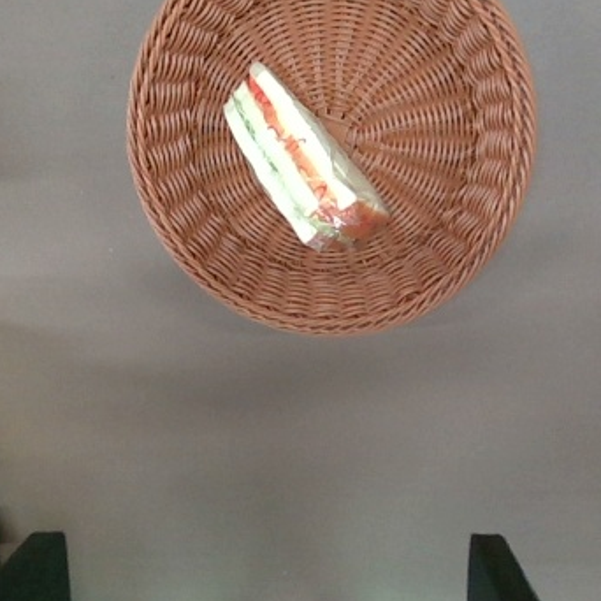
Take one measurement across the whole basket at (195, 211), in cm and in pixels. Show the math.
True size ≈ 29.0 cm
Edge pixels: (127, 122), (535, 122)
Apparent size = 535 - 127 = 408 px
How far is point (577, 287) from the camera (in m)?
0.57
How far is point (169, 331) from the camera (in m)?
0.60
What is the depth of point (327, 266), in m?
0.56
